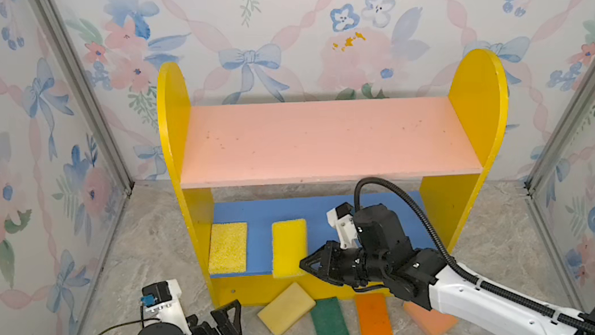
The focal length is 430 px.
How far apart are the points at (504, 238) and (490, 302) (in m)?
0.652
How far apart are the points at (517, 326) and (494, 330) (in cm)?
3.9
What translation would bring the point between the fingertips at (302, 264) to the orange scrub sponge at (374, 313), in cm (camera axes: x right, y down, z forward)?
16.1, 12.4, 14.8
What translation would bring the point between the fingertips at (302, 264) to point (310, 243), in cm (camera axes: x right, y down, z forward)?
1.4, -4.0, 1.8
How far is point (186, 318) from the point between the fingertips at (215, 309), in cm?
5.0
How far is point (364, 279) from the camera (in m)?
0.711
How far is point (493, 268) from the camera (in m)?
1.053
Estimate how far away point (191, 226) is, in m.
0.746
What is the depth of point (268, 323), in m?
0.942
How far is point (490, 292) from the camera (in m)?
0.544
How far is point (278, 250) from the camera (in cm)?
83.7
